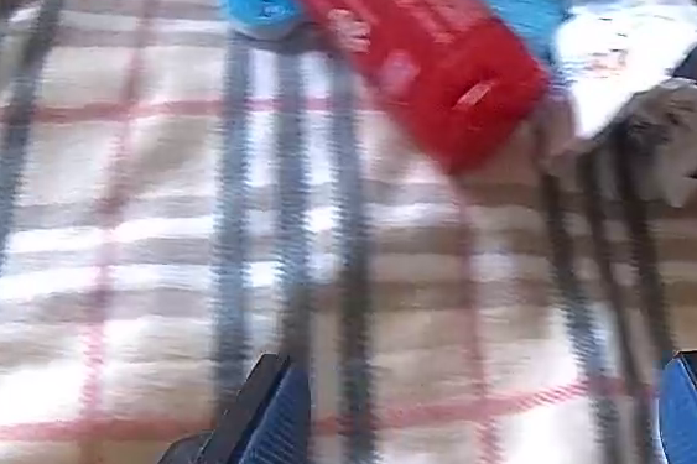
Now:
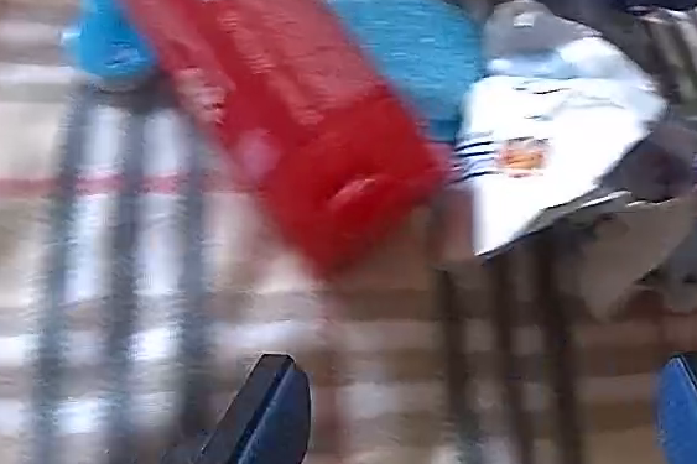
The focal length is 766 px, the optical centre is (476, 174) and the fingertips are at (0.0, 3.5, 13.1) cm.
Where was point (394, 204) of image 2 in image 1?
[508, 113]
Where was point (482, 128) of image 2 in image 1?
[569, 55]
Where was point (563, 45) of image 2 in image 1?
out of view
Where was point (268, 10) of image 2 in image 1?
out of view
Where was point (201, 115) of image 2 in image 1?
[348, 47]
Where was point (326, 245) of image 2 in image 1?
[455, 143]
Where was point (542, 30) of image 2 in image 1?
out of view
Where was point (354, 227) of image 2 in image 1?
[481, 124]
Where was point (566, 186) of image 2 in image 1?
[644, 79]
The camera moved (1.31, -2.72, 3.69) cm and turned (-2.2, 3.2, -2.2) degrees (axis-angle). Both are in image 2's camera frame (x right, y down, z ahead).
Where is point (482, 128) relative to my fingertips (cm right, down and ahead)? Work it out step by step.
Same point in image 1: (569, 55)
Lens distortion: small
Corrected for the turn = (569, 55) rotated by (2.2, -3.2, 2.2) degrees = (531, 28)
Disparity in y = 28 − 128 = -100 px
Pixels from centre = 28 − 174 = -146 px
Depth = (focal length × move down − pixels from centre × move ahead) ÷ disparity = (766 × (-2.72) − (-146) × 3.69) ÷ (-100) = (-2083.52 − (-538.74)) ÷ (-100) = -1544.78 ÷ (-100) = 15.4 cm
Right of the camera = (x − centre x) × depth ÷ focal length = (482 − 476) × 15.4 ÷ 766 = 0.1 cm
Down from the camera = (y − centre y) × depth ÷ focal length = (128 − 174) × 15.4 ÷ 766 = -0.9 cm
Offset = (right, down, depth) − fingertips = (0.1, -0.9, 15.4) − (0.0, 3.5, 13.1) = (0.1, -4.4, 2.3) cm
Between the fingers? no
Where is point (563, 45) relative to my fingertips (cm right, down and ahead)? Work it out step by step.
Same point in image 1: out of view, so can't triangulate
Depth by eye ≈ 14.5 cm
Right of the camera = (x − centre x) × depth ÷ focal length = (563 − 476) × 14.5 ÷ 766 = 1.6 cm
Down from the camera = (y − centre y) × depth ÷ focal length = (45 − 174) × 14.5 ÷ 766 = -2.4 cm
Offset = (right, down, depth) − fingertips = (1.6, -2.4, 14.5) − (0.0, 3.5, 13.1) = (1.6, -5.9, 1.4) cm
Between the fingers? no
